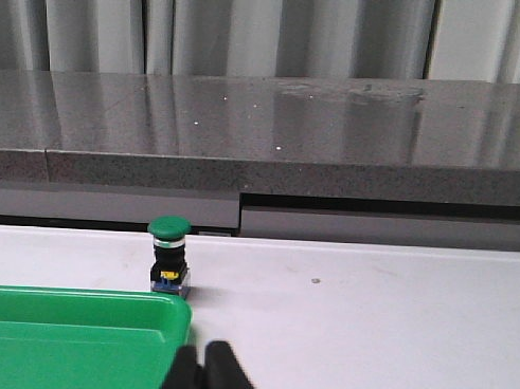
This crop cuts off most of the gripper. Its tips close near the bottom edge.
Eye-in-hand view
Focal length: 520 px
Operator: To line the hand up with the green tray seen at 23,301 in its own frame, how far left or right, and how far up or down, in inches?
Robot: 6.0 inches to the left, 5.3 inches down.
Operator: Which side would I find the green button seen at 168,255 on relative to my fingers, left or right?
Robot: Left.
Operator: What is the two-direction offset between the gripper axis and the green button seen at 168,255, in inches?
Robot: 1.1 inches to the left, 3.9 inches down.
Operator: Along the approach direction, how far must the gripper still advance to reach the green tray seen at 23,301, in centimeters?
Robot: 30.6 centimeters.
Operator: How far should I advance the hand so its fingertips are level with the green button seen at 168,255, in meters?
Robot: 0.325 meters.
